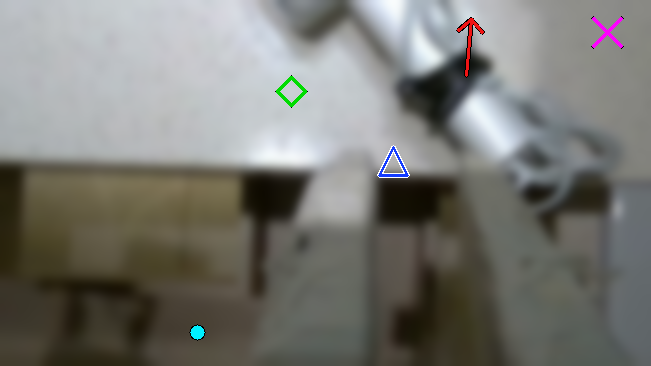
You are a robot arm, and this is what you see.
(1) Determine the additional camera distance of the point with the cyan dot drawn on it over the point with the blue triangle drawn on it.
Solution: The range offset of the point with the cyan dot drawn on it beyond the point with the blue triangle drawn on it is 21.5 inches.
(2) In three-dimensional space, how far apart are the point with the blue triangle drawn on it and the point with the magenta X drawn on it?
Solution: The distance of the point with the blue triangle drawn on it from the point with the magenta X drawn on it is about 7.5 inches.
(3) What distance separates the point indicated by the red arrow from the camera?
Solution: The scene depth at the point indicated by the red arrow is 17.1 inches.
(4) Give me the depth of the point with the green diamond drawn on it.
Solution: The point with the green diamond drawn on it sits 17.0 inches from the camera.
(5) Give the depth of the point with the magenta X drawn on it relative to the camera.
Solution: The scene depth at the point with the magenta X drawn on it is 16.8 inches.
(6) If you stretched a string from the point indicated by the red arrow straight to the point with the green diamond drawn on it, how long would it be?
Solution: Between the point indicated by the red arrow and the point with the green diamond drawn on it, the distance is 5.7 inches.
